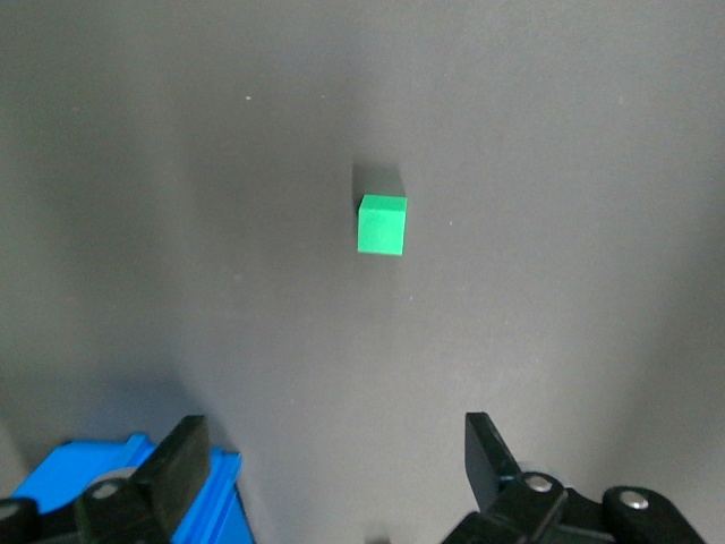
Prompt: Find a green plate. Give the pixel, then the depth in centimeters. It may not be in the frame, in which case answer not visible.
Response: not visible

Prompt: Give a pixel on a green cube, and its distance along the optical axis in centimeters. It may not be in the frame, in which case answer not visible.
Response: (382,226), 34.0cm

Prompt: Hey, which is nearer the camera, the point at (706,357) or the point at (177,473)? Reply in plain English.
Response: The point at (177,473).

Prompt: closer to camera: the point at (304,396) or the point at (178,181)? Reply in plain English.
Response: The point at (178,181), I think.

